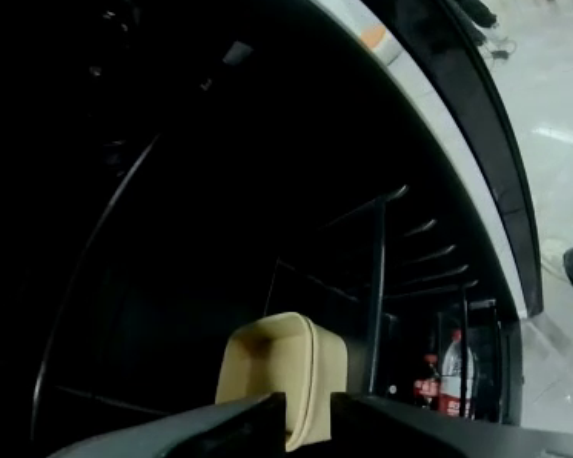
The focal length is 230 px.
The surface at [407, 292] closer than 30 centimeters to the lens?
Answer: nope
